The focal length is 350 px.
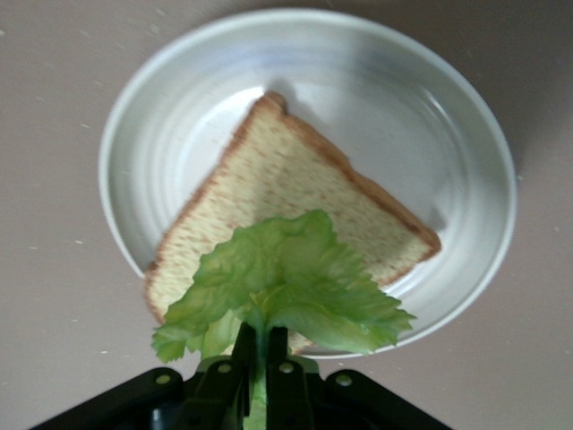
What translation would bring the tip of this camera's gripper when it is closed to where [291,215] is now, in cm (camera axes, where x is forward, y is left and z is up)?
(0.5, -1.2, 6.0)

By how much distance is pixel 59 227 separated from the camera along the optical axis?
233mm

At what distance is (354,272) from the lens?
5.59 inches

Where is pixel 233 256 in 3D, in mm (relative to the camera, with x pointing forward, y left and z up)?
(145, 23, -17)

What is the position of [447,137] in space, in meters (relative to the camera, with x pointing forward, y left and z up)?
(0.151, -0.070, 0.035)

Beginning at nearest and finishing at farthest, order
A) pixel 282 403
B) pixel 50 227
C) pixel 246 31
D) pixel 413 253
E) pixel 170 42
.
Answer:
1. pixel 282 403
2. pixel 246 31
3. pixel 170 42
4. pixel 413 253
5. pixel 50 227

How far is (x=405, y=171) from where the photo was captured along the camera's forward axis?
0.168 metres

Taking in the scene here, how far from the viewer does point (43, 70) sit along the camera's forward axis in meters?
0.172

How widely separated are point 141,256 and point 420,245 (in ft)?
0.506

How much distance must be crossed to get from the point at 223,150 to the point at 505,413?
0.306 meters

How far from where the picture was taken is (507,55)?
13.9 cm

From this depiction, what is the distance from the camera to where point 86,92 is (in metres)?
0.175

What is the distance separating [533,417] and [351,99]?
0.299 meters

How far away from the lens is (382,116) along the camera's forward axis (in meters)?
0.154

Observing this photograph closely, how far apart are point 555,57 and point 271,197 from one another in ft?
0.426

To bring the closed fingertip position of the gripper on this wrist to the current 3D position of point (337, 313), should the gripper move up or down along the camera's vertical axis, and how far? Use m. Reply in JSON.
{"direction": "up", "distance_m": 0.020}

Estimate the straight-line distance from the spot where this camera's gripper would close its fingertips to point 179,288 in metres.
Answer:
0.060

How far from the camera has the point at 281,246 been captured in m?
0.143

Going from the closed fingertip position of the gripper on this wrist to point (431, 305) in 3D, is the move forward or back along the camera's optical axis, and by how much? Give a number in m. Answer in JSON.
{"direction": "forward", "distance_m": 0.034}

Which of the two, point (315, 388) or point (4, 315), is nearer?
point (315, 388)

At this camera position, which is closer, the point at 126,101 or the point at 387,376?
the point at 126,101

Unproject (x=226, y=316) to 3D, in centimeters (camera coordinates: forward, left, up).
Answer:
(14.8, 2.6, -4.3)

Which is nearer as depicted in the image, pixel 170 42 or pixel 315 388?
pixel 315 388

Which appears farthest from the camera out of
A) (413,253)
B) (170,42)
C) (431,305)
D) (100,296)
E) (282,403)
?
(100,296)

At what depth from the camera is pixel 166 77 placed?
0.141 metres

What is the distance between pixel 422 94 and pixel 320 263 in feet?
0.261

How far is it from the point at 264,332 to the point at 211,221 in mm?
61
